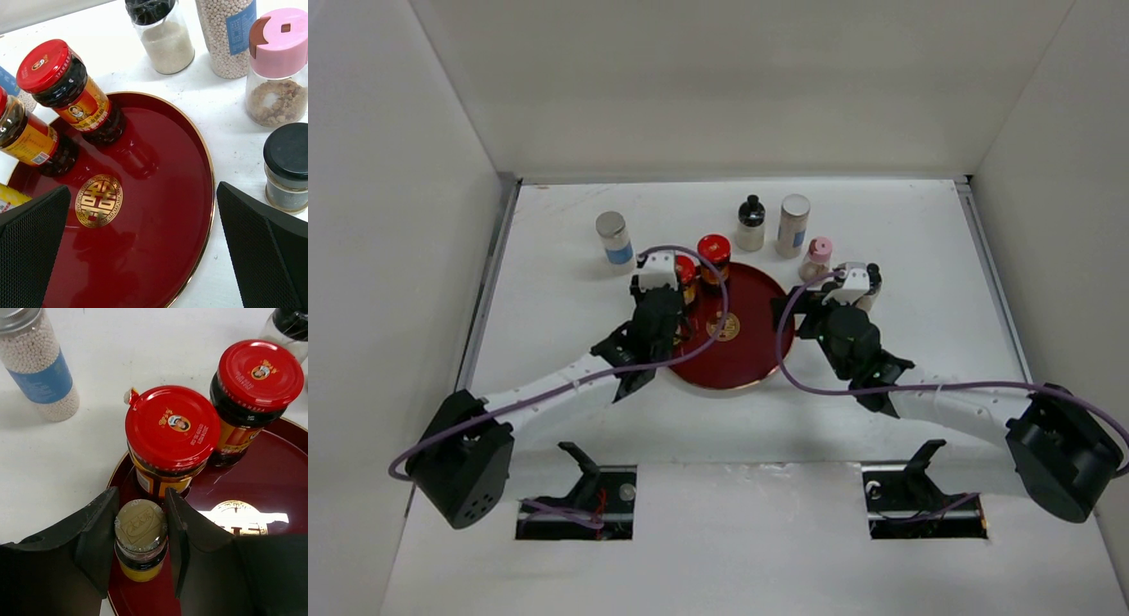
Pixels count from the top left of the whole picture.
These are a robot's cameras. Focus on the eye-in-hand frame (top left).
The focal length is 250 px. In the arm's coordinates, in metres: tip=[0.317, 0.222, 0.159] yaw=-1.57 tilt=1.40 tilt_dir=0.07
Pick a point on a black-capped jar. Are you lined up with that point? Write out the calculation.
Black-capped jar: pixel (298, 167)
Where the gripper would land if lowered straight down: (198, 233)
Gap right in the picture ≈ 0.089 m
Gap up in the picture ≈ 0.013 m
Picture right, in the arm's axes = (cos(yaw), sin(yaw)) = (cos(-1.57), sin(-1.57)) = (0.001, -1.000)
Picture up, in the arm's axes = (-sin(yaw), cos(yaw)) = (1.000, 0.001)
Move = gap right × picture right + gap up × picture up = 0.089 × (0.001, -1.000) + 0.013 × (1.000, 0.001) = (0.013, -0.089) m
Goal = tip + move = (0.317, 0.222) + (0.013, -0.089) = (0.330, 0.133) m
Distance to move = √(0.013² + (-0.089)²) = 0.090 m
Lined up (within 0.02 m)? 0.090 ≥ 0.02, so no
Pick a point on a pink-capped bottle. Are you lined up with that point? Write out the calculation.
Pink-capped bottle: pixel (280, 64)
Where the gripper would land if lowered straight down: (198, 233)
Gap right in the picture ≈ 0.102 m
Gap up in the picture ≈ 0.108 m
Picture right, in the arm's axes = (cos(yaw), sin(yaw)) = (cos(-1.57), sin(-1.57)) = (0.001, -1.000)
Picture up, in the arm's axes = (-sin(yaw), cos(yaw)) = (1.000, 0.001)
Move = gap right × picture right + gap up × picture up = 0.102 × (0.001, -1.000) + 0.108 × (1.000, 0.001) = (0.108, -0.102) m
Goal = tip + move = (0.317, 0.222) + (0.108, -0.102) = (0.425, 0.120) m
Distance to move = √(0.108² + (-0.102)²) = 0.149 m
Lined up (within 0.02 m)? 0.149 ≥ 0.02, so no
